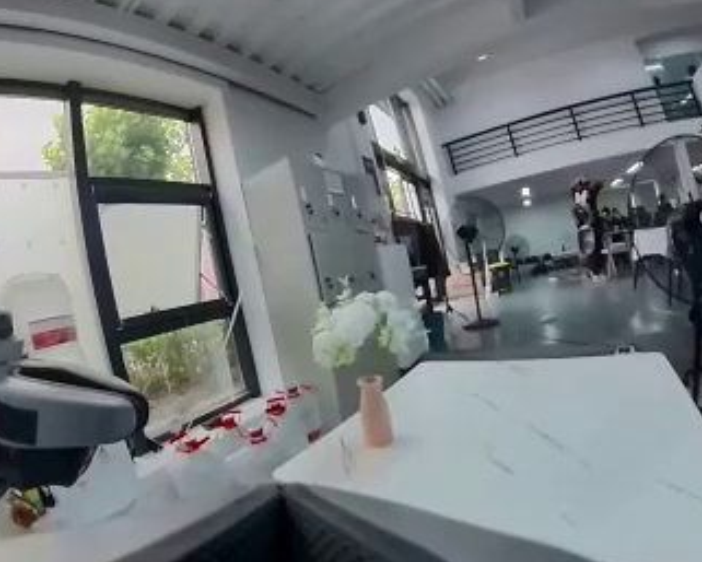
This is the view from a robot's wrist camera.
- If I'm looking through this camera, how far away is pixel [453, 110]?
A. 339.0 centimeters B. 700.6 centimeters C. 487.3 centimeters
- B
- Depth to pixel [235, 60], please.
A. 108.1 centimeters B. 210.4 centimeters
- B
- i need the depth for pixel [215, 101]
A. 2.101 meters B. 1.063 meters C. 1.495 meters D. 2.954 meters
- A
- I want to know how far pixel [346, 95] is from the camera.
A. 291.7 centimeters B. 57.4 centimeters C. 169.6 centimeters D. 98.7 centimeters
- A
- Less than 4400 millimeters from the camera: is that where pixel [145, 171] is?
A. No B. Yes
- B
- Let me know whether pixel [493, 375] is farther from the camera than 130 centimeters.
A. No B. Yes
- A
